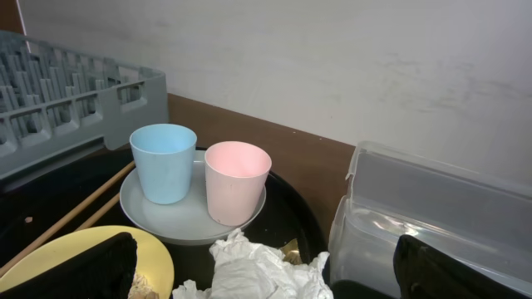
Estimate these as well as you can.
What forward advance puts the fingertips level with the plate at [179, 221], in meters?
0.190 m ahead.
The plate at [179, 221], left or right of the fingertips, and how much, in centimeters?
10.4 cm left, more or less.
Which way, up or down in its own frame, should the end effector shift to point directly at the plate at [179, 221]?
The gripper should go down.
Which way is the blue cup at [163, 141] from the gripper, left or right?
Left, judging by the image.
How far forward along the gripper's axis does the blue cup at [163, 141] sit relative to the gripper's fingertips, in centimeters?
Estimated 25.3 cm.
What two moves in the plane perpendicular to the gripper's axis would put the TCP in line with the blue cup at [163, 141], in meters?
Go 0.133 m left and 0.067 m down.
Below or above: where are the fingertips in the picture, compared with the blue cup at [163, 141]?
In the picture, the fingertips are below the blue cup at [163, 141].
